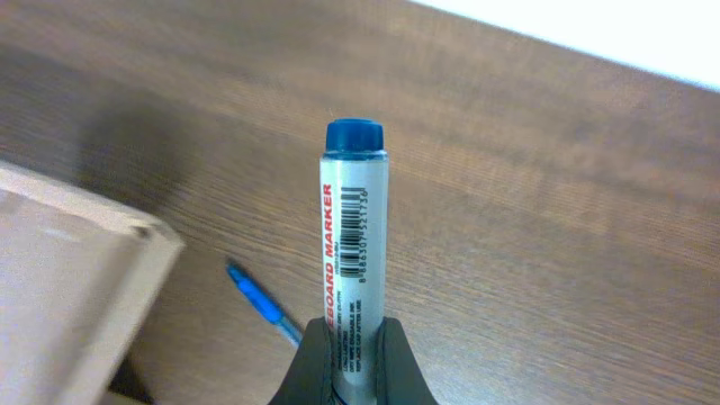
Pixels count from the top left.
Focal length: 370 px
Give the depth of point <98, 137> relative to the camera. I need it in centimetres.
The camera is separated from point <98, 137> by 30.3 centimetres.
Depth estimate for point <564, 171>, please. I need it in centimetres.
The range from the camera to point <564, 171> is 29.3 centimetres.
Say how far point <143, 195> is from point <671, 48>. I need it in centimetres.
The actual distance between point <143, 195> and point <671, 48> is close to 43.8 centimetres.
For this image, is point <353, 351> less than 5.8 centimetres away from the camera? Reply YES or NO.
NO
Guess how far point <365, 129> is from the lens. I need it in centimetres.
The camera sees point <365, 129> at a depth of 7.4 centimetres.
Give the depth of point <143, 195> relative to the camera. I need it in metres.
From where the picture was taken, point <143, 195> is about 0.297 metres away.
